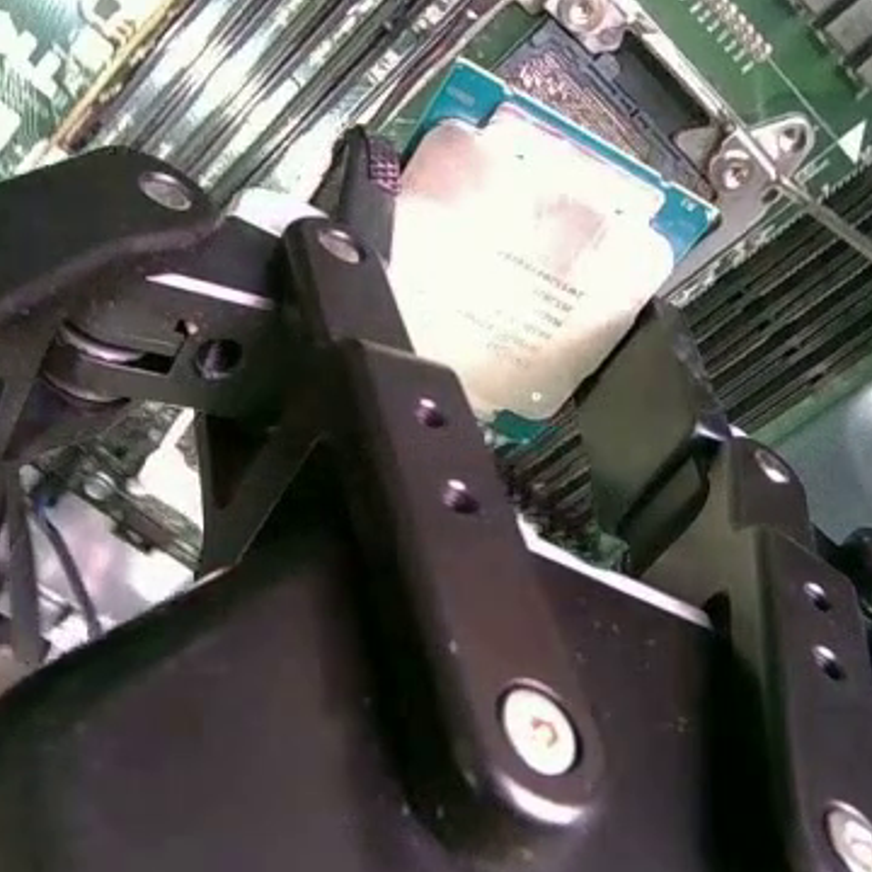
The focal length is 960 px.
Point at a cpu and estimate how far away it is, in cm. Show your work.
Position in the image: (546, 277)
Endpoints: (397, 186), (628, 329)
Span in pixels = √((628 − 397)² + (329 − 186)²) = 272 px
Actual span ≈ 4.4 cm
Depth = focal length × actual span ÷ span in pixels = 960 × 4.4 ÷ 272 = 15.5 cm
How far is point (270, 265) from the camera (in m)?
0.12
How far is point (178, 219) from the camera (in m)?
0.11
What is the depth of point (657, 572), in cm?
12.0
